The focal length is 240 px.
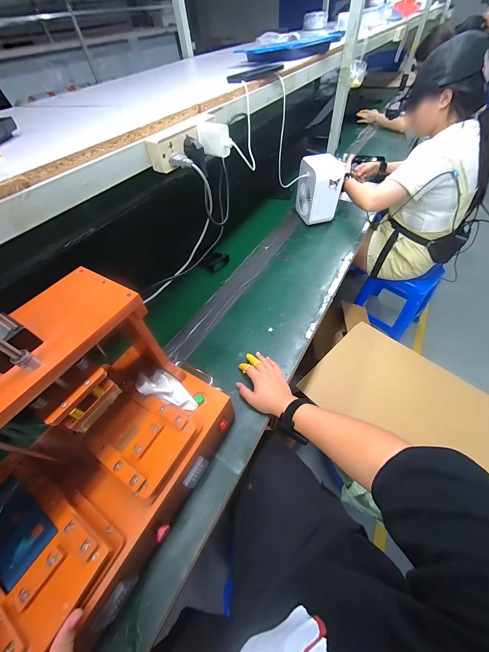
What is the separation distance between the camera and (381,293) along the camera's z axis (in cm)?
162.4

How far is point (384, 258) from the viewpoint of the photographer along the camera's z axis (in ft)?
3.615

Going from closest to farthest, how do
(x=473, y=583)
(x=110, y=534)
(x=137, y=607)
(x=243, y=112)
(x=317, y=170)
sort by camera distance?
(x=473, y=583), (x=110, y=534), (x=137, y=607), (x=243, y=112), (x=317, y=170)

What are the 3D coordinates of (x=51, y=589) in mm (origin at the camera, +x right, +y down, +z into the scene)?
(-237, 323, 294)

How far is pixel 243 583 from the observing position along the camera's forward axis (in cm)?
44.3

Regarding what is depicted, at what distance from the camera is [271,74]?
0.651 metres

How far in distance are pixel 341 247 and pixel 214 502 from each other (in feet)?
2.940

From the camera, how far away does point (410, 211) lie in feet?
3.296

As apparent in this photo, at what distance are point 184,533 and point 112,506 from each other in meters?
0.152

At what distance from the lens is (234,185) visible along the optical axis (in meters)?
1.134

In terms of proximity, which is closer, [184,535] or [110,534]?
[110,534]

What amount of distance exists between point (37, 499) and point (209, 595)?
975 mm

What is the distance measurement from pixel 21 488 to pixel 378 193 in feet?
3.986

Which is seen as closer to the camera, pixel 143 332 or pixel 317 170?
pixel 143 332

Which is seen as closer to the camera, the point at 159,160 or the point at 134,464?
the point at 134,464

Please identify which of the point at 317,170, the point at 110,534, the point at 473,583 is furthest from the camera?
the point at 317,170

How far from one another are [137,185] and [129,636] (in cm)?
147.3

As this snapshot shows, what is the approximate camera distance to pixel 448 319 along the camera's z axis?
5.556ft

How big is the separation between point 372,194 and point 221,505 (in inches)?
42.29

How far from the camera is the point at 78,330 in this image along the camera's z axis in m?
0.264

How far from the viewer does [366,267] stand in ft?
3.846

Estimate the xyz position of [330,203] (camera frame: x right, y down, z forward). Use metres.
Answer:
(0.328, -0.467, 0.908)

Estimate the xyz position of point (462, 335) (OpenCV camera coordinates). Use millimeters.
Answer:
(1498, 67, 1643)
